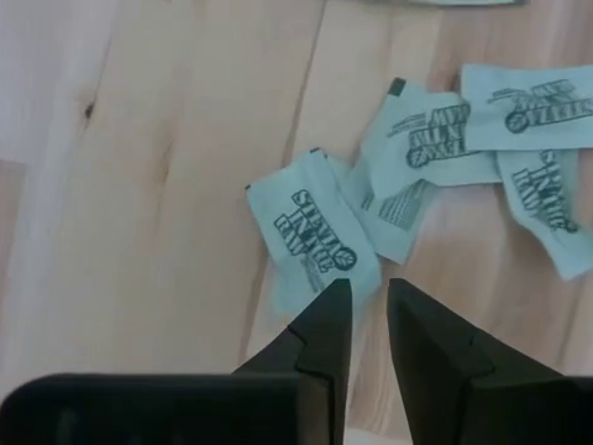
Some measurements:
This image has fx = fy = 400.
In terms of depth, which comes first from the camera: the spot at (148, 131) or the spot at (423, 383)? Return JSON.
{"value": "spot at (423, 383)"}
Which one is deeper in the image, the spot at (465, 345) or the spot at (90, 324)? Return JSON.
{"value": "spot at (90, 324)"}
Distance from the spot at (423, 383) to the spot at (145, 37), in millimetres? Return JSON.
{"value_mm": 151}
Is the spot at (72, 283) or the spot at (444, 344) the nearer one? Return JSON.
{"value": "spot at (444, 344)"}
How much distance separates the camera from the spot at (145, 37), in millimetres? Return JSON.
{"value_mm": 155}
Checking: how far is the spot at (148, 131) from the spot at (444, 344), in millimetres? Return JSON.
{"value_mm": 132}
